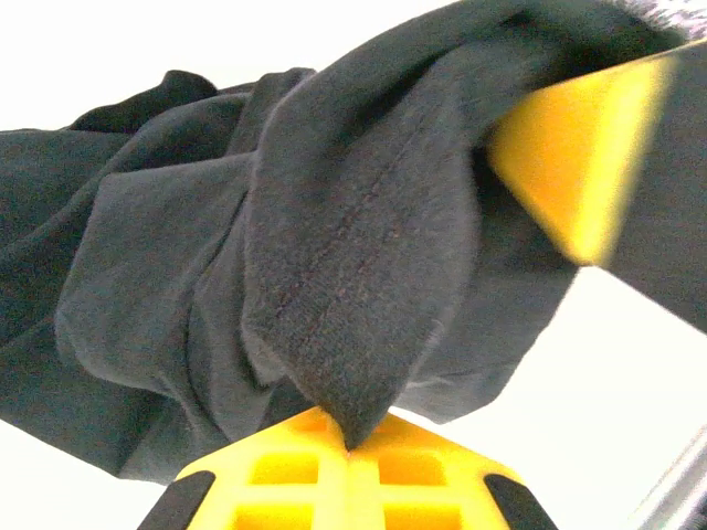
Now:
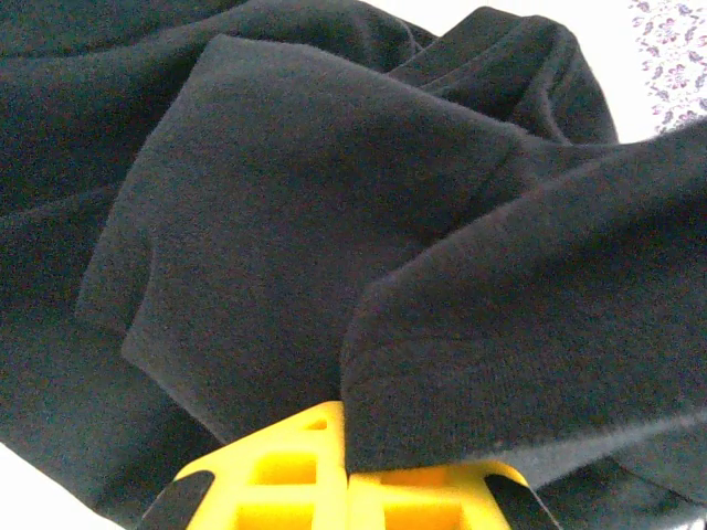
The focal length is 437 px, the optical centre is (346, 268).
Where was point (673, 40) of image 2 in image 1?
out of view
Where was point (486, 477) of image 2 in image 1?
on the gripper
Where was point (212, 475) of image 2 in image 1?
on the gripper
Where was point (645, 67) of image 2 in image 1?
out of view
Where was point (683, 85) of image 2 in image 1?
out of view
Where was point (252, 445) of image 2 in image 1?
on the gripper
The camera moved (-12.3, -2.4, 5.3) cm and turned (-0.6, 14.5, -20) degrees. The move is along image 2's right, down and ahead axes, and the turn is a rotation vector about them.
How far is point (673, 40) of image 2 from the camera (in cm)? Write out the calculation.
Match in image 1: out of view, so can't triangulate
Depth ≈ 53.3 cm
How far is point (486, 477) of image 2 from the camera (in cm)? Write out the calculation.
Match in image 1: it moves with the camera, so can't triangulate
Depth ≈ 6.3 cm
